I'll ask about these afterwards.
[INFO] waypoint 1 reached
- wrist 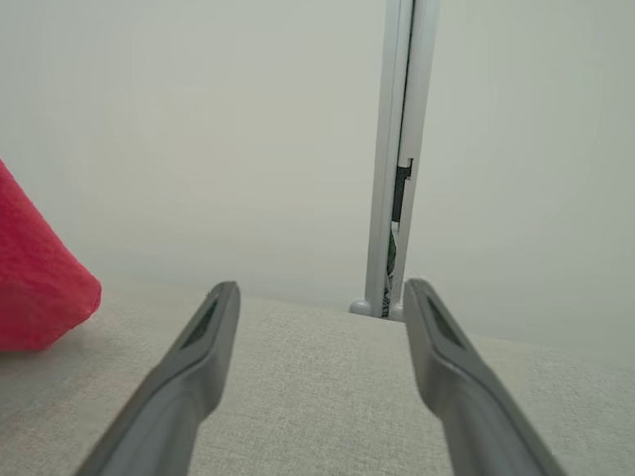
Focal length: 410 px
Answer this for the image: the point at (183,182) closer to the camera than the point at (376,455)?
no

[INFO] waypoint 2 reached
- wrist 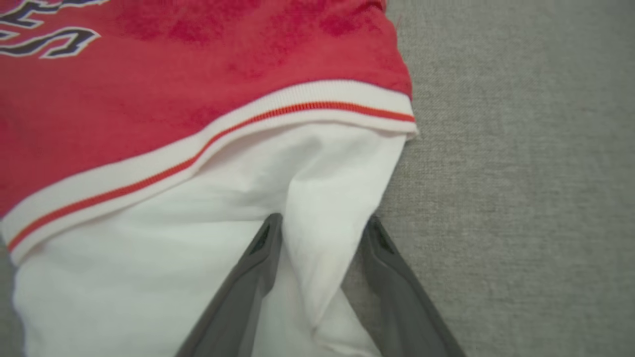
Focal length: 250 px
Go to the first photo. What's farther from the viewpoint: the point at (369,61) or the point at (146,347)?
the point at (369,61)

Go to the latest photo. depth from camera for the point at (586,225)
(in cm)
7.4 centimeters

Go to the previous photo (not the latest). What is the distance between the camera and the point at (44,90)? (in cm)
73.1 centimeters

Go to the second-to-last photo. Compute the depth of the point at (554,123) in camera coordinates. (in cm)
56.2 centimeters

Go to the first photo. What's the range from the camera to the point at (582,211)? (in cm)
59.1 centimeters

